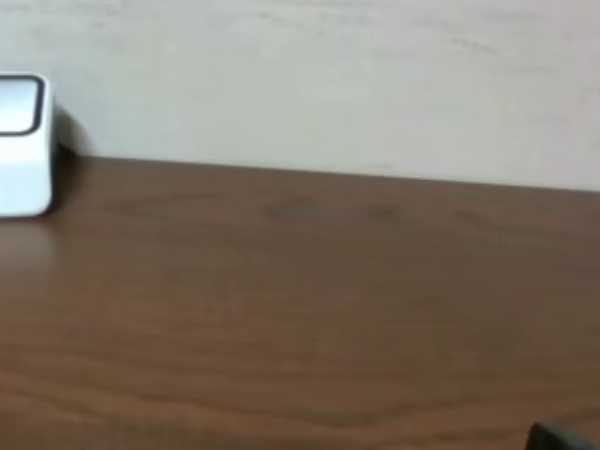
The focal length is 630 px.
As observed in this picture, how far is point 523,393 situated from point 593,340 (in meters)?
0.080

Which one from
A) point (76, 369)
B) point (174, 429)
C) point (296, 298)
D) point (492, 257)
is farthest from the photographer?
point (492, 257)

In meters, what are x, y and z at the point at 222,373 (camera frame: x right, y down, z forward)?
(-0.044, 0.084, 0.348)

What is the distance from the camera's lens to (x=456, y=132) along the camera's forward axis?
1.979 feet

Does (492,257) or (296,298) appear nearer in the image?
(296,298)

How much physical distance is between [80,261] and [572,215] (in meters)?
0.417

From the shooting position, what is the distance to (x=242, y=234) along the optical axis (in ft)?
1.610

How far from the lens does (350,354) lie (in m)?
0.378

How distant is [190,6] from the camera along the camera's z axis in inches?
21.25

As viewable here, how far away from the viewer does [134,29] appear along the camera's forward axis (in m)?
0.546

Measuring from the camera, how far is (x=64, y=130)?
1.921 feet

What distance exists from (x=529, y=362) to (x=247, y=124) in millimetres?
322

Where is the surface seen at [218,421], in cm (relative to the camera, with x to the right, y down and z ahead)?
(-4.2, 10.1, 31.6)

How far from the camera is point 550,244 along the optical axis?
0.531 meters

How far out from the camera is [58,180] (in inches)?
21.32

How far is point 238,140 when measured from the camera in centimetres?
59.8

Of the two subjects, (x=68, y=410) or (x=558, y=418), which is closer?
(x=68, y=410)

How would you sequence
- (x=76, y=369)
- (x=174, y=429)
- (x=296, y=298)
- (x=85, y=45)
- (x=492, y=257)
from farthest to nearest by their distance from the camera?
(x=85, y=45), (x=492, y=257), (x=296, y=298), (x=76, y=369), (x=174, y=429)

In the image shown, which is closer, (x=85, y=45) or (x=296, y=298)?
(x=296, y=298)

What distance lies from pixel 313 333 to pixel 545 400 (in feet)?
0.430

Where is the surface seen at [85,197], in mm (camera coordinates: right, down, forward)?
(-184, -24, 517)

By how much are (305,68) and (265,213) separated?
0.139 metres

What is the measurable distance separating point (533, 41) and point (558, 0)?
34 mm
